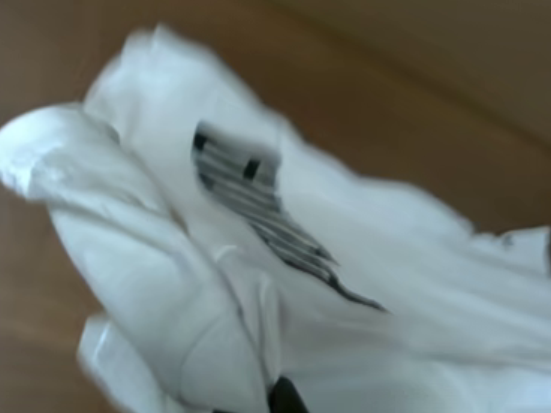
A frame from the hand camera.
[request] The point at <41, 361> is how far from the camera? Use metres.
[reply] It's 0.370 m away.
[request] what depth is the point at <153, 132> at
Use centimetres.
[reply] Around 42.5 cm.
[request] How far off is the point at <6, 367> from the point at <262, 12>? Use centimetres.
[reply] 38.5 cm or so.
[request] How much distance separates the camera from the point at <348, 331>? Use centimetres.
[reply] Close to 44.4 cm.
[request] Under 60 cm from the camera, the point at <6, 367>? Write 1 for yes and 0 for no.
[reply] 1
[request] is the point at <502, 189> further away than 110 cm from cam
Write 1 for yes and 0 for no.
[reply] 0
